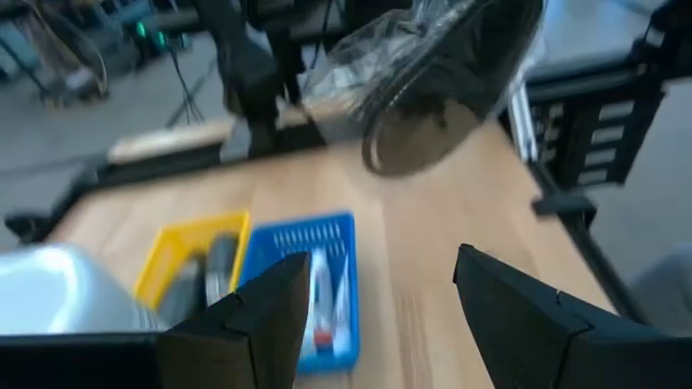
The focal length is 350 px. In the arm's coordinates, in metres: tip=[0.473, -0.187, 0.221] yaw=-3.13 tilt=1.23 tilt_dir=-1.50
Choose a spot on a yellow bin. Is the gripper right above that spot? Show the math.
Yellow bin: at (184, 238)
Going straight down, the gripper lands: below the picture
Gap right in the picture ≈ -0.244 m
Gap up in the picture ≈ 0.218 m
Picture right, in the arm's axes = (cos(yaw), sin(yaw)) = (cos(-3.13), sin(-3.13)) = (-1.000, -0.012)
Picture up, in the arm's axes = (-sin(yaw), cos(yaw)) = (0.012, -1.000)
Move = gap right × picture right + gap up × picture up = -0.244 × (-1.000, -0.012) + 0.218 × (0.012, -1.000) = (0.247, -0.215) m
Target = tip + move = (0.473, -0.187) + (0.247, -0.215) = (0.720, -0.402) m
Length of the move = √(0.247² + (-0.215)²) = 0.327 m
Lined up (within 0.02 m)? 0.327 ≥ 0.02, so no
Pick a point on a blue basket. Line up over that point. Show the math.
Blue basket: at (325, 231)
Going straight down, the gripper lands: below the picture
Gap right in the picture ≈ -0.068 m
Gap up in the picture ≈ 0.194 m
Picture right, in the arm's axes = (cos(yaw), sin(yaw)) = (cos(-3.13), sin(-3.13)) = (-1.000, -0.012)
Picture up, in the arm's axes = (-sin(yaw), cos(yaw)) = (0.012, -1.000)
Move = gap right × picture right + gap up × picture up = -0.068 × (-1.000, -0.012) + 0.194 × (0.012, -1.000) = (0.070, -0.193) m
Target = tip + move = (0.473, -0.187) + (0.070, -0.193) = (0.543, -0.380) m
Length of the move = √(0.070² + (-0.193)²) = 0.205 m
Lined up already (within 0.02 m)? 0.205 ≥ 0.02, so no
